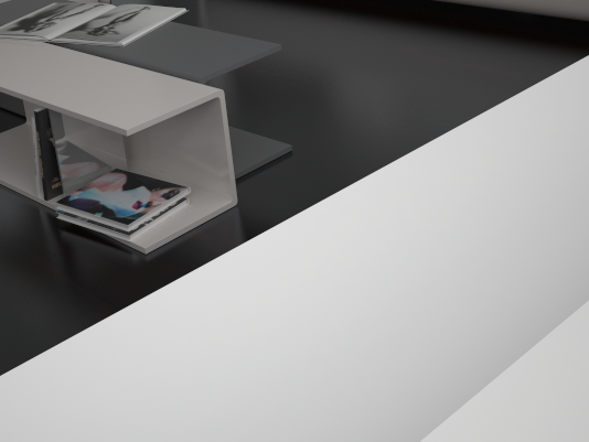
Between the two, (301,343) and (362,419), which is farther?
(301,343)

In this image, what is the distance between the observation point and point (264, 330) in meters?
0.44

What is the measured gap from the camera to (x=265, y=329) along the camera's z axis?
0.45 m

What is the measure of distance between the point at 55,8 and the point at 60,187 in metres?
0.85

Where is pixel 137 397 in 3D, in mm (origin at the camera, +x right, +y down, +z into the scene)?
(-64, 70, 410)

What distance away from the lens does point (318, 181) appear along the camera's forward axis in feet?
8.38

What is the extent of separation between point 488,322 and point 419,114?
2.50 metres

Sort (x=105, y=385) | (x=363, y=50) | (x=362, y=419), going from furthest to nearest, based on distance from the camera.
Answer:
(x=363, y=50) → (x=105, y=385) → (x=362, y=419)

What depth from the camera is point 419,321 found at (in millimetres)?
441

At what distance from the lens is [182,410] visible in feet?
1.32

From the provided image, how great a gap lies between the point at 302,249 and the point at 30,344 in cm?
162

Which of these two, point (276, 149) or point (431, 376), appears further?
point (276, 149)

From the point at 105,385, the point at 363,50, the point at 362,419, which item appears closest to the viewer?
the point at 362,419

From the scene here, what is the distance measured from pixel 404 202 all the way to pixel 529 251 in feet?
0.26

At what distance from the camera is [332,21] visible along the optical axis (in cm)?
381

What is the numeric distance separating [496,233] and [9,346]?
1677 millimetres

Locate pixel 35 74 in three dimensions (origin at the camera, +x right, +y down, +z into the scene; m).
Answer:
(-0.69, -0.39, 2.56)

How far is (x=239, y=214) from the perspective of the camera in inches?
95.8

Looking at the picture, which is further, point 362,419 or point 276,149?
point 276,149

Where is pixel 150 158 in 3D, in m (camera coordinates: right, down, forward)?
(-0.39, -0.17, 2.65)

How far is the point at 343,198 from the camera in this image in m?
0.55

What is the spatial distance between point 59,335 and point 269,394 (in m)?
1.70

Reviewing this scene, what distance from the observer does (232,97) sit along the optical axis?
10.3 feet
